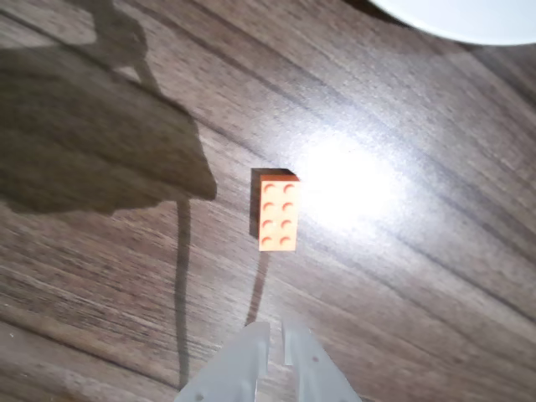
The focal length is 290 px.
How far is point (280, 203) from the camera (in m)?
0.127
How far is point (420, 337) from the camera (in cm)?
17.5
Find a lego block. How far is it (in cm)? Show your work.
Pixel: (280, 188)
Edge pixels: (277, 250), (280, 175)
Size in pixels = sqrt((280 - 277)**2 + (250 - 175)**2) = 75 px
Real size ~ 3.5 cm
Distance from the camera = focal length * real size / size in pixels = 290 * 3.5 / 75 = 13.5 cm
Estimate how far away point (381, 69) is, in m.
0.118
